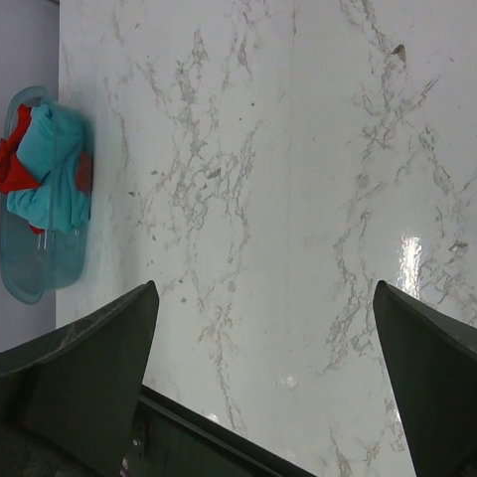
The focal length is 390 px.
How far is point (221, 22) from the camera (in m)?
0.46
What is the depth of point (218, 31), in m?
0.46
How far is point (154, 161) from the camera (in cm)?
54.4
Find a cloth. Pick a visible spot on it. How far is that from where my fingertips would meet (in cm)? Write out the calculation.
Where the fingertips would meet: at (264, 293), depth ≈ 14.9 cm
Cloth: at (54, 136), depth ≈ 61.9 cm
Forward = object depth - fingertip depth = 61.9 - 14.9 = 47.0 cm
Right of the fingertips ≈ -34.4 cm
Down from the fingertips ≈ -18.6 cm
Distance = √(forward² + right² + down²) = √(47.0² + (-34.4)² + (-18.6)²) = 61.1 cm
